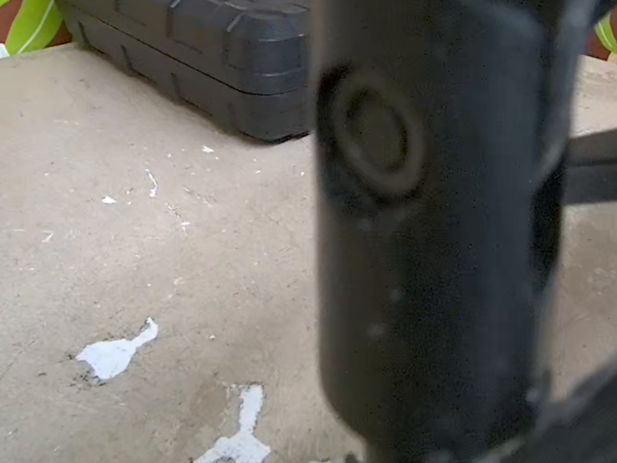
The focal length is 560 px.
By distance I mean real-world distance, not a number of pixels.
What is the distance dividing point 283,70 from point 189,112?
0.10 m

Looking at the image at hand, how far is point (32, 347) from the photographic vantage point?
0.827 ft

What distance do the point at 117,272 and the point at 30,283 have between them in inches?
1.35

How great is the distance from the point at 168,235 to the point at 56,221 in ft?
0.19

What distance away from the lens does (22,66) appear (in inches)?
19.29

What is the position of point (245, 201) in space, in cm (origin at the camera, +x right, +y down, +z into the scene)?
(-3.2, -1.6, 33.3)

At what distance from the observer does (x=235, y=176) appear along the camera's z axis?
355 millimetres

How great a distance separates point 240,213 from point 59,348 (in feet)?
0.36

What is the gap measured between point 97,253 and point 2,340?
56 millimetres

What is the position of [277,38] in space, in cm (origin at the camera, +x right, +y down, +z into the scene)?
(-1.6, -10.9, 34.5)

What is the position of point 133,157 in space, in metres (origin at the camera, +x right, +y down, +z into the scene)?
(-0.102, -0.044, 0.375)

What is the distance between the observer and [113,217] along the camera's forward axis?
32.3cm

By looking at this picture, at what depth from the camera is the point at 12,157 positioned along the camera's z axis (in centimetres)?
37.5

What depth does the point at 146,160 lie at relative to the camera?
1.221ft

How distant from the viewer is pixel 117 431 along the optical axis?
218 millimetres

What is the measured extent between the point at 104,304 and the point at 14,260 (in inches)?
2.19

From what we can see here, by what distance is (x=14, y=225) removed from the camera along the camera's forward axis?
0.32 m

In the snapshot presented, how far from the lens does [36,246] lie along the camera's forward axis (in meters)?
0.30
